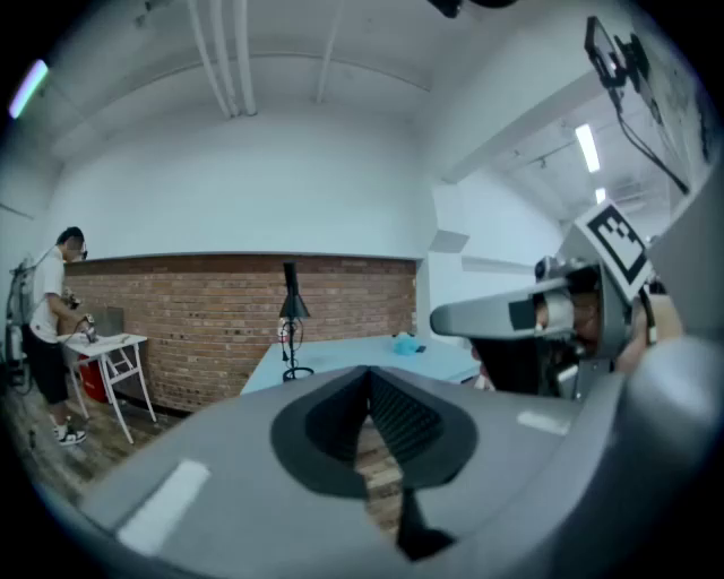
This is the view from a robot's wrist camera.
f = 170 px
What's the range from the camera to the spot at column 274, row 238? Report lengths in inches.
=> Around 42.6 in
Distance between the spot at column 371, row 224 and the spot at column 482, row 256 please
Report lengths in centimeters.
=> Around 139.7 cm
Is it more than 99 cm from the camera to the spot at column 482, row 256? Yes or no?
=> Yes
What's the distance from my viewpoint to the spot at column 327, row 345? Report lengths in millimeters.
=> Around 1173 mm
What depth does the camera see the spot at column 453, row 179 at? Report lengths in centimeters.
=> Around 134.3 cm
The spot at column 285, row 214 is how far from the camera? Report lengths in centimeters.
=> Around 110.9 cm
